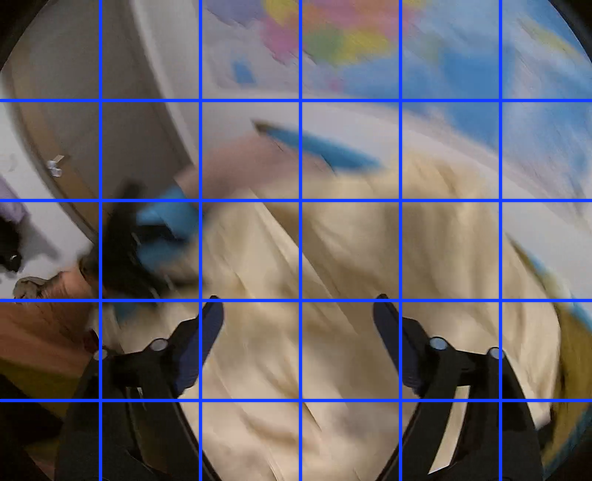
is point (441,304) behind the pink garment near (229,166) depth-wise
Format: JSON {"result": false}
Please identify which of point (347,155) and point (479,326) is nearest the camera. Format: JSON {"result": "point (479,326)"}
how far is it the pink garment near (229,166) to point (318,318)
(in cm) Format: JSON {"result_cm": 39.3}
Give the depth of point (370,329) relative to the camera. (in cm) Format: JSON {"result_cm": 22.8}
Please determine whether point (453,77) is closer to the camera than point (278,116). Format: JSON {"result": true}
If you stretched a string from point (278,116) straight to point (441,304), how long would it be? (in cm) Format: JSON {"result_cm": 53.4}
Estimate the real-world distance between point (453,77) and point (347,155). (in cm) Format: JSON {"result_cm": 26.8}
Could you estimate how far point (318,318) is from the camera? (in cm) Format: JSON {"result_cm": 24.5}
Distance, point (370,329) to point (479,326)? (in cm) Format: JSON {"result_cm": 12.8}
